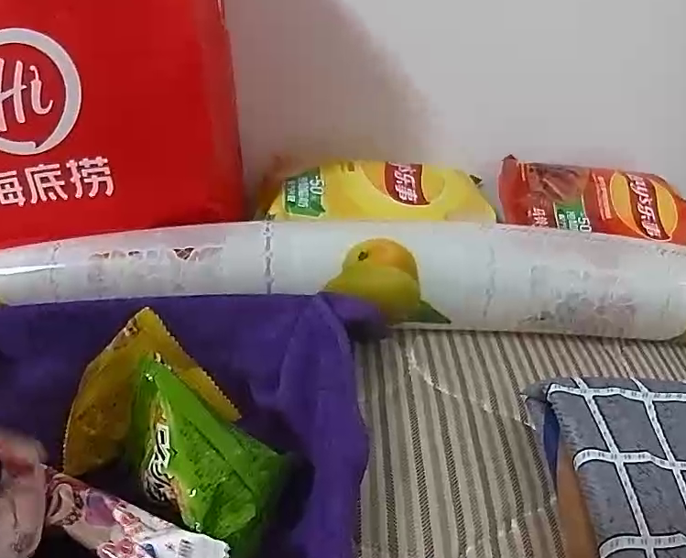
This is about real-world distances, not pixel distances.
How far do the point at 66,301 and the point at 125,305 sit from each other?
37mm

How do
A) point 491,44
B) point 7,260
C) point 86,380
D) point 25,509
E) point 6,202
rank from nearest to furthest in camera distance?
point 25,509
point 86,380
point 7,260
point 6,202
point 491,44

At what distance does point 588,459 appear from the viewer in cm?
21.4

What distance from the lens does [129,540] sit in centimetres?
17.5

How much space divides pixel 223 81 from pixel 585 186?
0.270 m

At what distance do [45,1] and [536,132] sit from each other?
36.7cm

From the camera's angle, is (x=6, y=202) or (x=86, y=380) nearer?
(x=86, y=380)

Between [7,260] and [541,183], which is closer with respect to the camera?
[7,260]

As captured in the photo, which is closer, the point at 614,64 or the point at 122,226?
the point at 122,226

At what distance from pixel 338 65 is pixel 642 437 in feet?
1.063

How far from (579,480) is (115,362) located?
20.4 cm

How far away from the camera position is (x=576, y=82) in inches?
16.65

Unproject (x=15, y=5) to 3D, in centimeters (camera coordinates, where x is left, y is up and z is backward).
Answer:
(16.5, 16.7, -25.0)

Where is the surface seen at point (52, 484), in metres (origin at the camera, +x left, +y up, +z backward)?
(0.121, -0.082, -0.200)

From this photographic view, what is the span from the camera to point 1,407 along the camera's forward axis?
268mm

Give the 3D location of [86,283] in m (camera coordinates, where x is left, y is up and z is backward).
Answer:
(0.142, 0.002, -0.294)

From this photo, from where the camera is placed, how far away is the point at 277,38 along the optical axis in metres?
0.398

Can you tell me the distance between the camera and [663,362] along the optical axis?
33.5 centimetres

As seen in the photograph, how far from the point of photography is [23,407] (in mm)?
269

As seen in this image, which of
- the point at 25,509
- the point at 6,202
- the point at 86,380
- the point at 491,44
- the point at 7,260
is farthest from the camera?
the point at 491,44

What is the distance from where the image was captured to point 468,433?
27.7cm

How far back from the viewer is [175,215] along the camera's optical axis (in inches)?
13.29

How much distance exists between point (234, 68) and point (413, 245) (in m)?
0.209
